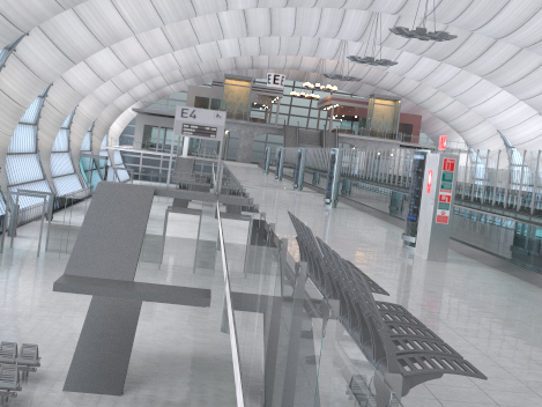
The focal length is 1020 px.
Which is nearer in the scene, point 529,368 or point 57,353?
point 529,368

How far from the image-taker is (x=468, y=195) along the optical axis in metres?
25.8

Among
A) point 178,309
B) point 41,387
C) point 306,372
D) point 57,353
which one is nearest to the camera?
point 306,372

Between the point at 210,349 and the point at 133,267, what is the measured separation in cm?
764

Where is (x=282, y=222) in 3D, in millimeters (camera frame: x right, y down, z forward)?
(264, 413, 22495)

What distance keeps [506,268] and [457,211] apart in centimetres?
425

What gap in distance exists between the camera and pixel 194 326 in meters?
37.1

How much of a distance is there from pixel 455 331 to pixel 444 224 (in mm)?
7628

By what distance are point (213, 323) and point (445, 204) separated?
72.6ft

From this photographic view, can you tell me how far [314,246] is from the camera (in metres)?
8.47

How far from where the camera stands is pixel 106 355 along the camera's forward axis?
1096 inches

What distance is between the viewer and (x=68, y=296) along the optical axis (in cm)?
4071

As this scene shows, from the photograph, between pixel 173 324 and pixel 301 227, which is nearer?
pixel 301 227

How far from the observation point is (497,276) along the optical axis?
1568 cm

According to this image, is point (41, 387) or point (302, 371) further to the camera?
point (41, 387)

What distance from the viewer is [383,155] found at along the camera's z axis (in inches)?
1555

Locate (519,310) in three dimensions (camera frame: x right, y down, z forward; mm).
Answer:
(2901, 1252, 11844)

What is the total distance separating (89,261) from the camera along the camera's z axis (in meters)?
26.4

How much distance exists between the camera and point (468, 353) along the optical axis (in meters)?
8.58

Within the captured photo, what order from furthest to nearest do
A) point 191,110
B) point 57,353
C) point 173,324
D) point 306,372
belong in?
point 173,324 > point 191,110 > point 57,353 > point 306,372

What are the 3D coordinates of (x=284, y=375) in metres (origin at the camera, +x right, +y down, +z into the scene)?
(0.06, 0.64, 3.90)

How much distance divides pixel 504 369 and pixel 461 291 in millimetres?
5068

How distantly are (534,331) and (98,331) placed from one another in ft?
66.2
